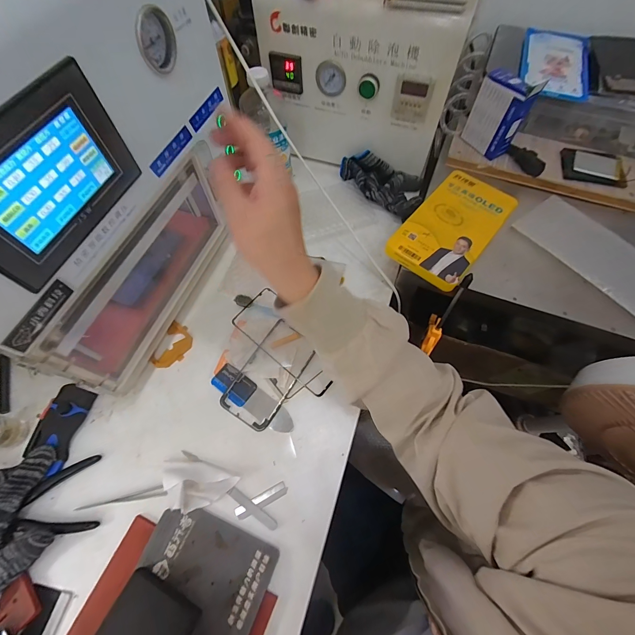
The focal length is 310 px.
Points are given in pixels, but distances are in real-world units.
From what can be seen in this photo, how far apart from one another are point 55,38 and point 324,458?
42.8 centimetres

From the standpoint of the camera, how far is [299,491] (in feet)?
1.15

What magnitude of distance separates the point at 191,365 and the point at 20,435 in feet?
0.68

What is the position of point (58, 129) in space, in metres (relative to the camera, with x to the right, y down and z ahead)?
(-0.184, -0.134, 0.221)

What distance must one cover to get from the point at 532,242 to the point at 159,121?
479mm

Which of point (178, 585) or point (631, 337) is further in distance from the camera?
point (631, 337)

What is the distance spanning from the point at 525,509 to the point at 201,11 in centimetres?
52.9

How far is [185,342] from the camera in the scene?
430 mm

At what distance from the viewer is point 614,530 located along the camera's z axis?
0.19m

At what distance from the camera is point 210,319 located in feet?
1.45

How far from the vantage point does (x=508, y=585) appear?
0.720 feet

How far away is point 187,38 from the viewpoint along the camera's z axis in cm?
30.4

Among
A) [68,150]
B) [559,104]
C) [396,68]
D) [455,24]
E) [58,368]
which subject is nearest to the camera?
[68,150]

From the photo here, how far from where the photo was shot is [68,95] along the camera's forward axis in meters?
0.22

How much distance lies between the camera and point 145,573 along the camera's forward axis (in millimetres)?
301

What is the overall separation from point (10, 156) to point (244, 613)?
41.7cm

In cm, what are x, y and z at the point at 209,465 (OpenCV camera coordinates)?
(-12.4, 17.1, 35.9)

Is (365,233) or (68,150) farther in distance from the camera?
(365,233)

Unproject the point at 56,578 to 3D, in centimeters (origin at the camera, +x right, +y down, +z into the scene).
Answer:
(-26.7, 26.7, 31.8)

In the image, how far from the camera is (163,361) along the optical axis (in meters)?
0.42

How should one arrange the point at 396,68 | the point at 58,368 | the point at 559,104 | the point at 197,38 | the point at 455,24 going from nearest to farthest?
the point at 58,368 < the point at 197,38 < the point at 455,24 < the point at 396,68 < the point at 559,104

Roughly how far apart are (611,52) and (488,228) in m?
0.37
